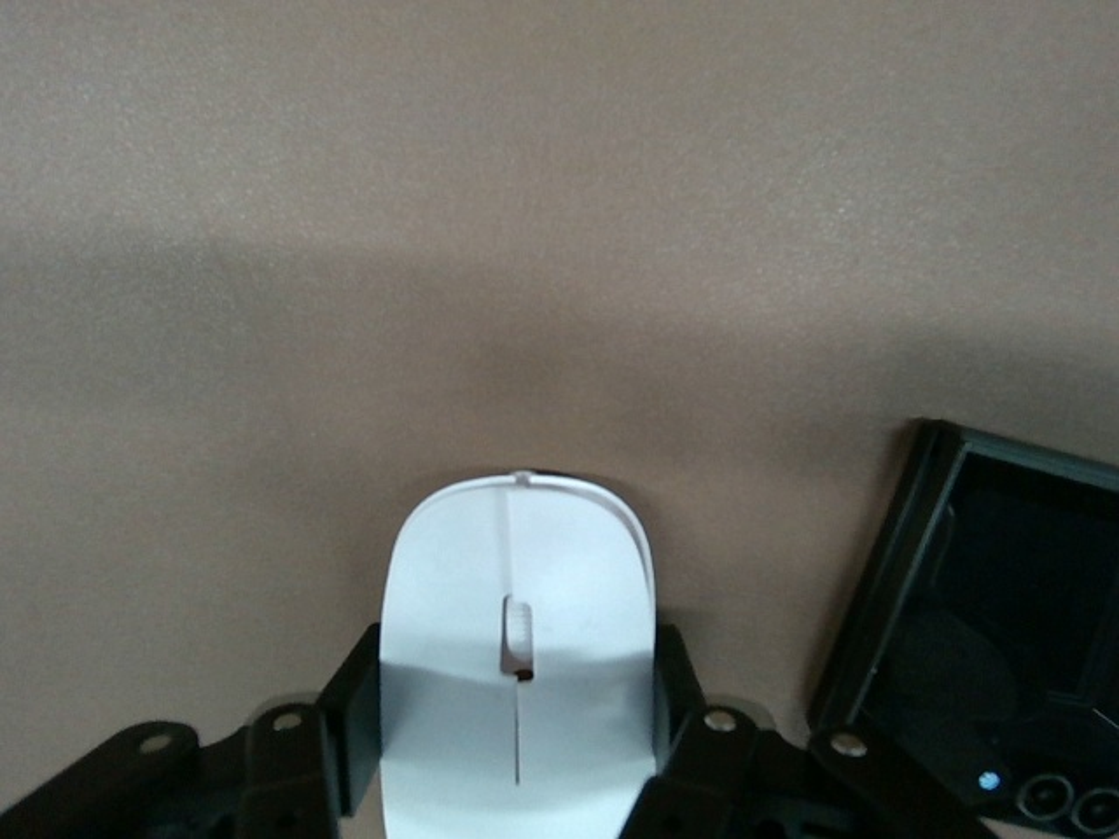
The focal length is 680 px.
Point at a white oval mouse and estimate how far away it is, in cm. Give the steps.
Position in the image: (518, 619)
Edge pixels: (380, 655), (653, 655)
Size in the image = 653 − 380 = 273 px
Real size ≈ 5.4 cm
Distance from the camera = focal length × real size ÷ size in the image = 680 × 5.4 ÷ 273 = 13.5 cm
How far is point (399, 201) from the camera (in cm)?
13.4
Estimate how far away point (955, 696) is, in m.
0.148
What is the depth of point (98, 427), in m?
0.143
